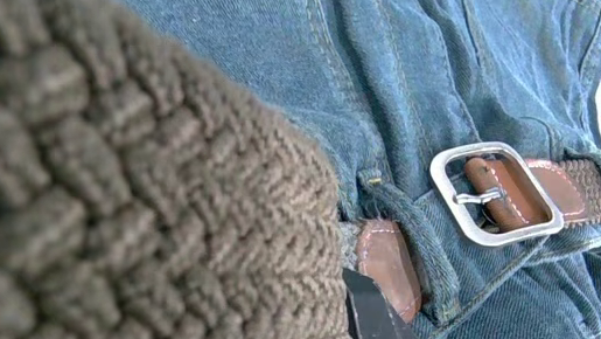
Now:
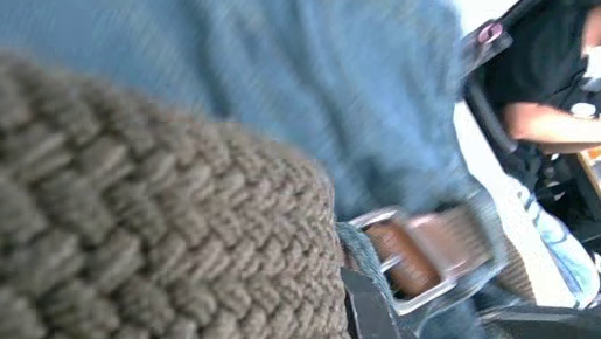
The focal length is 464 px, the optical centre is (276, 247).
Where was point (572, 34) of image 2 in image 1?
out of view
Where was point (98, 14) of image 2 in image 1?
out of view
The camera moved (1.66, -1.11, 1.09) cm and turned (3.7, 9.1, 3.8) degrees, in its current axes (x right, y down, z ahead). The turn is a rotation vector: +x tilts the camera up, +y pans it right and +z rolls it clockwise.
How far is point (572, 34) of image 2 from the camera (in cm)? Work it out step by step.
In image 1: out of view, so can't triangulate
Depth ≈ 110.1 cm
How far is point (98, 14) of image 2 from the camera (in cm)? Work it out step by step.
In image 1: out of view, so can't triangulate
Depth ≈ 13.7 cm
